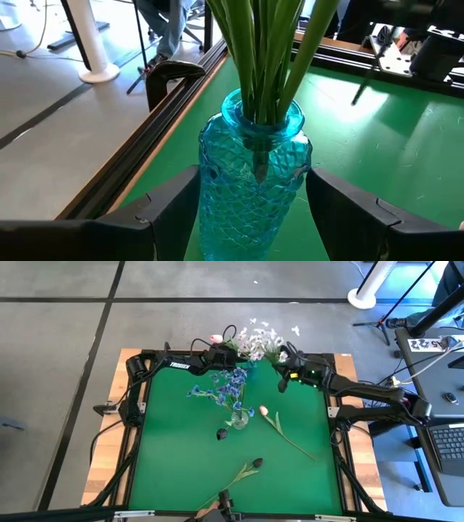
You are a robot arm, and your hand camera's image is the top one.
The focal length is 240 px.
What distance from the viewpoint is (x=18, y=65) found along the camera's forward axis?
2.00 metres

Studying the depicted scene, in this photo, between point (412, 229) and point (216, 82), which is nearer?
point (412, 229)

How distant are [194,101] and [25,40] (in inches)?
117.76

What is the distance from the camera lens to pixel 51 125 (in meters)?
1.51

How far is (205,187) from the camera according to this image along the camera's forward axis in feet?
0.37

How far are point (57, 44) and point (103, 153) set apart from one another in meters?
1.67

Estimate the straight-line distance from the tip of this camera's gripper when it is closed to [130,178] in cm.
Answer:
15.4

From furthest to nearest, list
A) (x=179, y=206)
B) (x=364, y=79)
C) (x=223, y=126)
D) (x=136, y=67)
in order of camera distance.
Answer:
(x=136, y=67) > (x=364, y=79) > (x=223, y=126) > (x=179, y=206)

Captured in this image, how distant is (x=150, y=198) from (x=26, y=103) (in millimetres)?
2154

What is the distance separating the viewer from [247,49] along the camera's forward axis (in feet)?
0.25

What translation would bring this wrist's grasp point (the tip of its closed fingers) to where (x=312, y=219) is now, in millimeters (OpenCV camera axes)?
(61, 60, 103)

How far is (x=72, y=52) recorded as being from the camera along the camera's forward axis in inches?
87.51

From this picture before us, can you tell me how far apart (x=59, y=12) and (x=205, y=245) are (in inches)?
147.81

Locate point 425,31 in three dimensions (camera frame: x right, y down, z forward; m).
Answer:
(0.329, -0.174, 0.400)

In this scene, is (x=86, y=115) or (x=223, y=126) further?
(x=86, y=115)

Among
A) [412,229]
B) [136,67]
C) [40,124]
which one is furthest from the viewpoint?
[136,67]

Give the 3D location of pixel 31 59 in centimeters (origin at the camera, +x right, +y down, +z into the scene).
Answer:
(-182.9, -66.3, 209.7)

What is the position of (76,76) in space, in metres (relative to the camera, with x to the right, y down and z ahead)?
(-1.320, -0.469, 1.948)

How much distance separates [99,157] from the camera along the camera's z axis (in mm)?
1338

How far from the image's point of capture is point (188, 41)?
98.47 inches

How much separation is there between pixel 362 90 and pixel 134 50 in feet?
7.95

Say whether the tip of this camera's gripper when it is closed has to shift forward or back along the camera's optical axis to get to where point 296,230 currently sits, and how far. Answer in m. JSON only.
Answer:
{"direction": "forward", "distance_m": 0.095}

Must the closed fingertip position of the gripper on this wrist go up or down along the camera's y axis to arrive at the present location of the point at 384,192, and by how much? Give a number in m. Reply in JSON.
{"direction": "down", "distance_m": 0.043}

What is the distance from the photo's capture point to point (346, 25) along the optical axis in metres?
0.68

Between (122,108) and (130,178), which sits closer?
(130,178)

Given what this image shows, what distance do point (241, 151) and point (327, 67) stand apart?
0.40 m

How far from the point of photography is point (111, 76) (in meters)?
1.94
